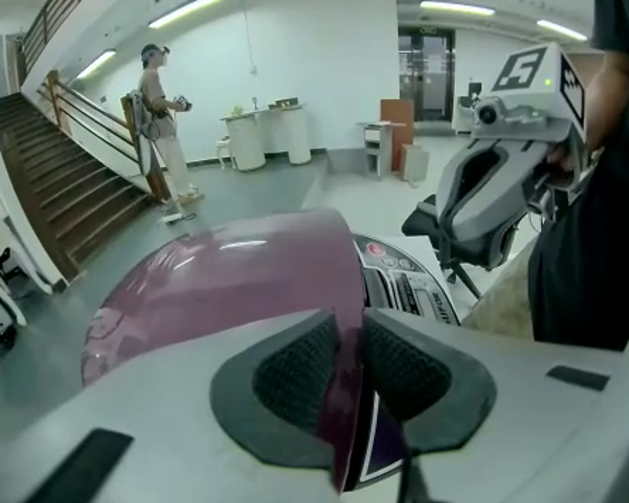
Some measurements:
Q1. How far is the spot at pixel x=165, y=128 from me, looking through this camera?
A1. 65.3 inches.

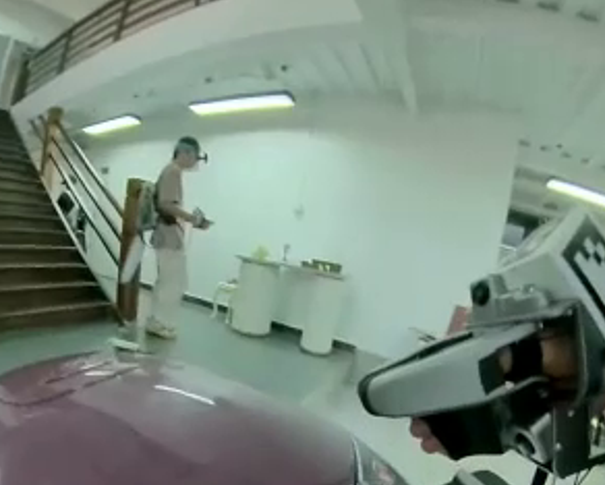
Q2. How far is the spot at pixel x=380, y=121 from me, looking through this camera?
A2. 125.0 inches.

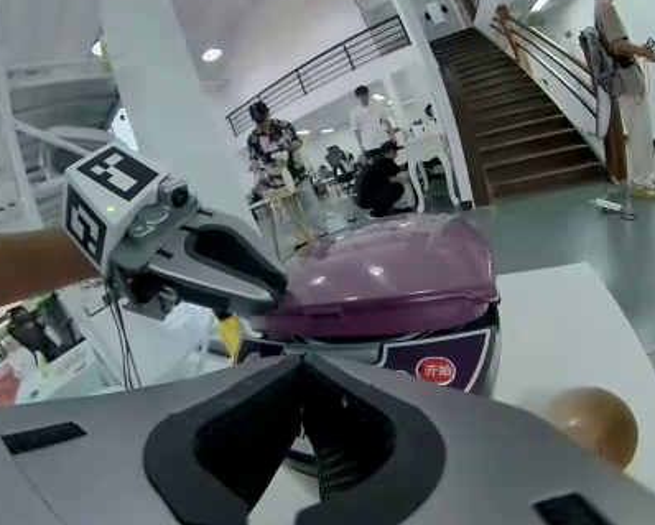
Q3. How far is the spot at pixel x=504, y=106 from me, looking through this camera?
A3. 94.4 inches.

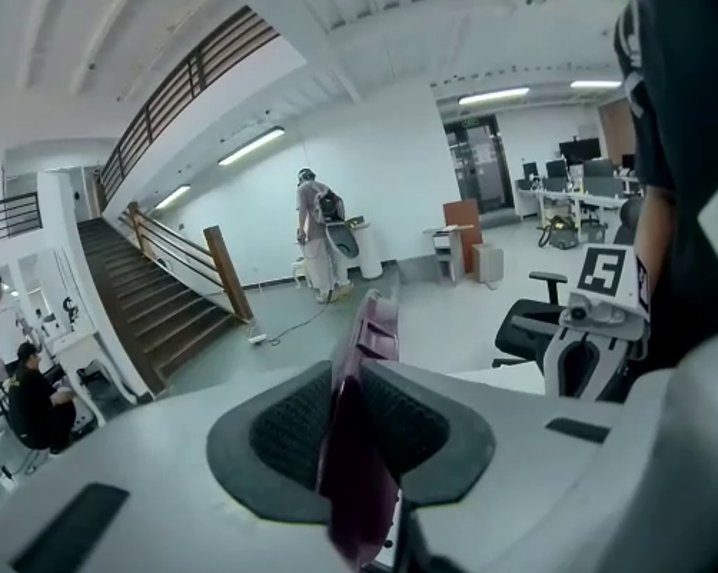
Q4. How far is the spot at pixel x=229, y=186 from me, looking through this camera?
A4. 125.3 inches.

